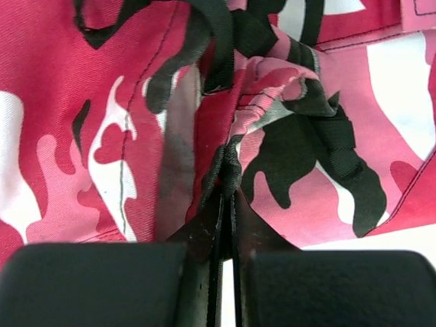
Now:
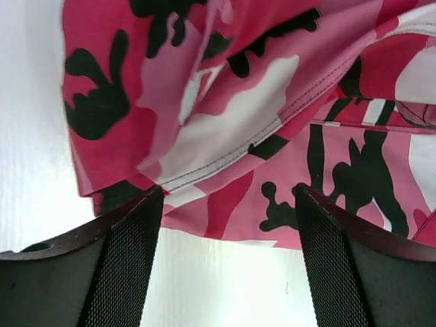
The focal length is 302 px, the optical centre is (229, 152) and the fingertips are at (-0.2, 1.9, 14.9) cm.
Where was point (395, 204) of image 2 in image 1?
[355, 162]
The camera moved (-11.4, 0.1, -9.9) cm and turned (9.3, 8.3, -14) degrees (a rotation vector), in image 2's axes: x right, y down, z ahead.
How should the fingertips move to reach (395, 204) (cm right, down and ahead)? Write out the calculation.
Match in image 1: (355, 162)
Lens distortion: small
Corrected for the turn = (355, 162) rotated by (-9.3, -8.3, 14) degrees = (297, 234)
Parallax in x = 297 - 395 = -98 px
Pixels from centre = 297 - 229 = 68 px
Depth = (focal length * move right - pixels from centre * move ahead) / parallax = (302 * (-11.4) - 68 * (-9.9)) / (-98) = (-3442.8 - (-673.2)) / (-98) = -2769.6 / (-98) = 28.3 cm
Right of the camera = (x - centre x) * depth / focal length = (395 - 229) * 28.3 / 302 = 15.6 cm
Down from the camera = (y - centre y) * depth / focal length = (204 - 152) * 28.3 / 302 = 4.9 cm
From the fingertips = (right, down, depth) - fingertips = (15.6, 4.9, 28.3) - (-0.2, 1.9, 14.9) = (15.8, 3.0, 13.4) cm
Between the fingers? no
